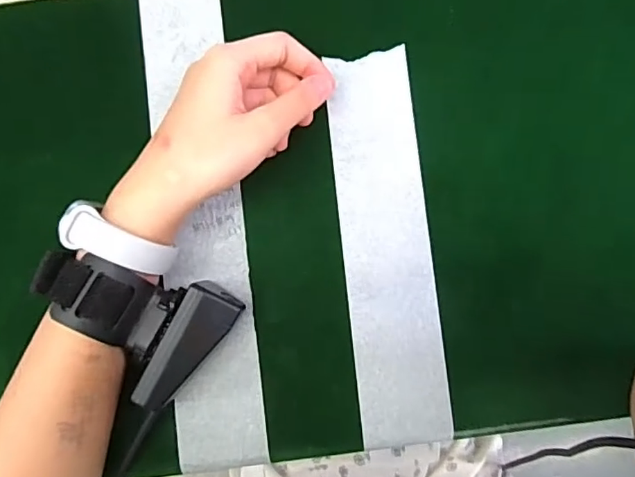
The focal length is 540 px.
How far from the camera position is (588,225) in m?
0.314

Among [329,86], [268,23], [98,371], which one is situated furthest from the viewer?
[268,23]

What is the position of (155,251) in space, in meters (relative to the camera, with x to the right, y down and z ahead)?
(-0.084, 0.007, 0.279)

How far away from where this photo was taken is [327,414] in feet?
1.011

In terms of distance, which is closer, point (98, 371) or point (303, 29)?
point (98, 371)

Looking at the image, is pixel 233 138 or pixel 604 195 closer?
pixel 233 138

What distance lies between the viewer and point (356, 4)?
1.116ft

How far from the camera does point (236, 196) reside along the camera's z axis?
1.077ft

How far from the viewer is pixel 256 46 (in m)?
0.288

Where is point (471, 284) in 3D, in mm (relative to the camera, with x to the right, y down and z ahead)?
(90, 27, 314)

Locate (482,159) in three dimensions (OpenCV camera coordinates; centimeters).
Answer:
(9.9, -4.7, 32.1)

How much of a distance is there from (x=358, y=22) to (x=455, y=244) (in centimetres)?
15.2

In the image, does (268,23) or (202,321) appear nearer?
(202,321)

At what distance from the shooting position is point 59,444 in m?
0.266

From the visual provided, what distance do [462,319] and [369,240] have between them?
7.2 centimetres

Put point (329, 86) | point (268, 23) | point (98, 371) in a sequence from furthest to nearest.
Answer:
point (268, 23)
point (329, 86)
point (98, 371)

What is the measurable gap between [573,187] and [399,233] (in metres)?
0.107

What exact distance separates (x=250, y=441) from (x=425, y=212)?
16.9cm

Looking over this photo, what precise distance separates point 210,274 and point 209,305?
0.039 m

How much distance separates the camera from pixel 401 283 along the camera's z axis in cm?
31.5

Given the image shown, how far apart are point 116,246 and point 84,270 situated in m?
0.018

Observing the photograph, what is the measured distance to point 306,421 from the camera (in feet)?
1.014

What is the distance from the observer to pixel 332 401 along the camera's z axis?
0.309m
